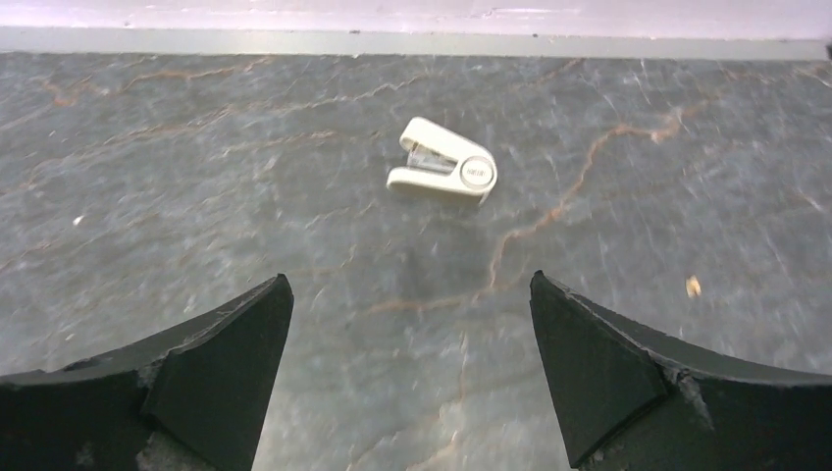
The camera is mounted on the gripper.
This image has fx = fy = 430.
Operator: What's the straight-line gap from fingertip to the small white stapler? Report lengths in centimeters. Round it.
Robot: around 13 cm
